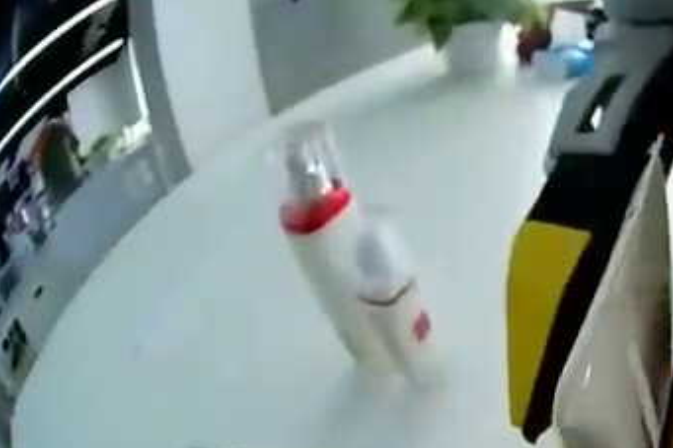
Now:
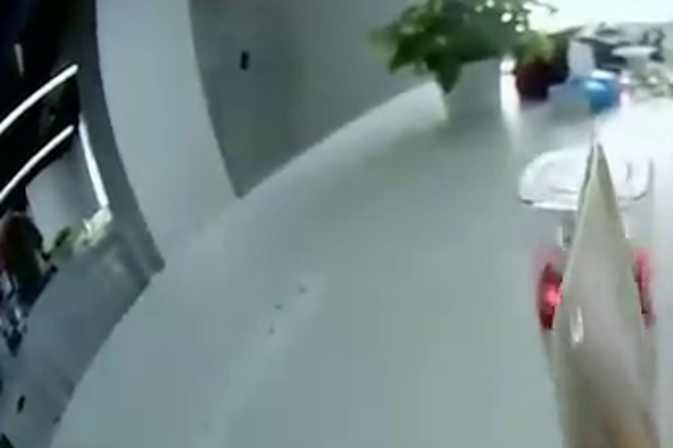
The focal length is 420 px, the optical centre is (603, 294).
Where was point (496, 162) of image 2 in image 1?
[454, 117]
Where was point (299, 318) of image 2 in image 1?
[259, 227]
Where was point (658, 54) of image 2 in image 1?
hidden
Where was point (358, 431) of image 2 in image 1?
[260, 305]
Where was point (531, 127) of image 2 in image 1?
[506, 87]
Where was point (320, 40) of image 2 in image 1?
out of view
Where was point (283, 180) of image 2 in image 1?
[296, 114]
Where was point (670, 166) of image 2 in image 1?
hidden
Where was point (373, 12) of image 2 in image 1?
out of view
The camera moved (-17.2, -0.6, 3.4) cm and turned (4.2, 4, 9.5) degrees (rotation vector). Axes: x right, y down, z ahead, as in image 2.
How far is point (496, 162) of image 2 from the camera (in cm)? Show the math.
Match in image 1: (454, 117)
Lens distortion: too large to triangulate
Depth ≈ 58.0 cm
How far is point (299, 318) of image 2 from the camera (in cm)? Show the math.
Match in image 1: (259, 227)
Lens distortion: too large to triangulate
Depth ≈ 33.3 cm
